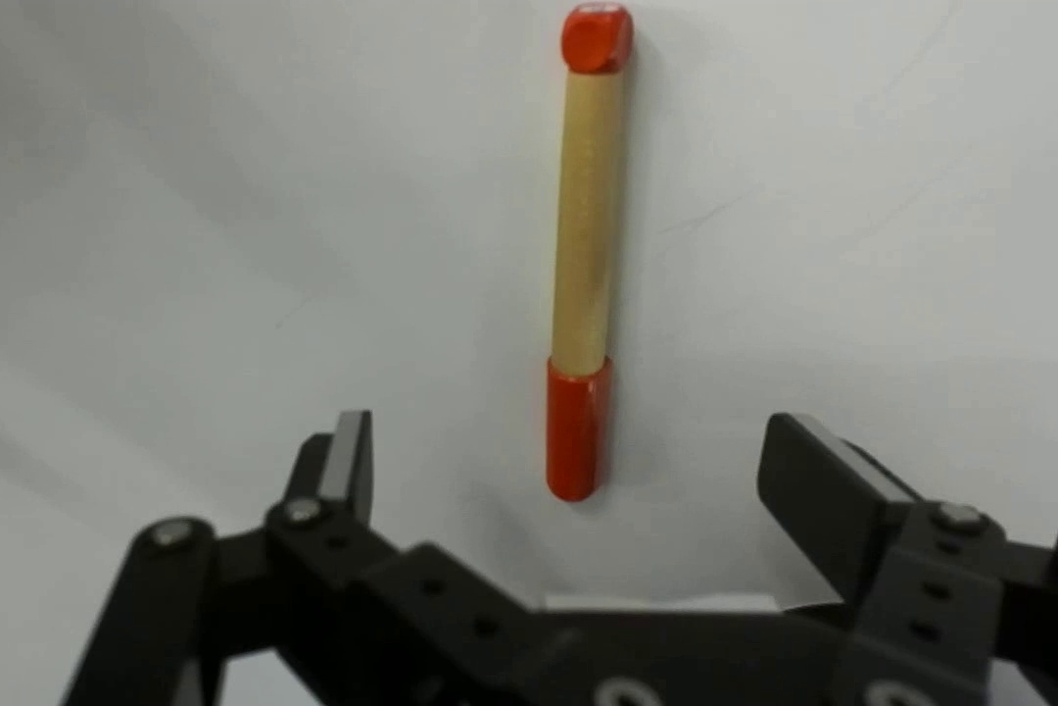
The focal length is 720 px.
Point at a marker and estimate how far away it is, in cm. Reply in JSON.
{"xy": [594, 30], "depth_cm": 13.7}
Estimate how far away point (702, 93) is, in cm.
15.1
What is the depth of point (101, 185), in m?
0.181
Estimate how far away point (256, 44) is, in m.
0.157
